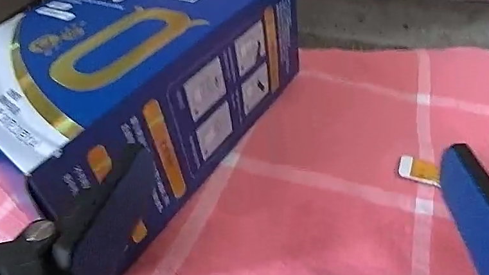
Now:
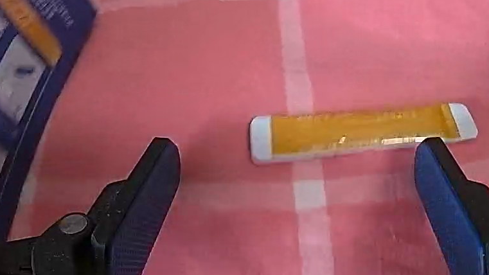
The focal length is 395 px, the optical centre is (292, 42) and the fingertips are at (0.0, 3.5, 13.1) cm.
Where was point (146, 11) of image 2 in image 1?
[326, 84]
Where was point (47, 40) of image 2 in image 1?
[275, 74]
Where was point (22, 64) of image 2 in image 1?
[261, 82]
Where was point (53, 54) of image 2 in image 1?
[274, 85]
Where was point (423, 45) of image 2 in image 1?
out of view
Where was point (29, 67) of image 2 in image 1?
[263, 86]
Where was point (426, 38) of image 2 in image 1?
out of view
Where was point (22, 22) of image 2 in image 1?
[271, 56]
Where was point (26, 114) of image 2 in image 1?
[250, 112]
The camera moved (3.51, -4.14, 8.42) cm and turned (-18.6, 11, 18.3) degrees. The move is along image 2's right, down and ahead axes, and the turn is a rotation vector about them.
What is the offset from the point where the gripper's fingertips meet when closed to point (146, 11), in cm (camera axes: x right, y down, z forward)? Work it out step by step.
In image 1: (326, 84)
Lens distortion: too large to triangulate
Depth by eye ≈ 16.5 cm
Right of the camera ≈ -6.5 cm
Down from the camera ≈ -1.3 cm
Offset = (right, down, depth) − fingertips = (-6.5, -1.3, 16.5) − (0.0, 3.5, 13.1) = (-6.5, -4.8, 3.4) cm
Would closing now pinch that exact spot? no
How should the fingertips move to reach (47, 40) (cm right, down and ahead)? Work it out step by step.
In image 1: (275, 74)
Lens distortion: too large to triangulate
Depth by eye ≈ 12.9 cm
Right of the camera ≈ -9.3 cm
Down from the camera ≈ -0.1 cm
Offset = (right, down, depth) − fingertips = (-9.3, -0.1, 12.9) − (0.0, 3.5, 13.1) = (-9.3, -3.6, -0.2) cm
Would closing now pinch that exact spot? no
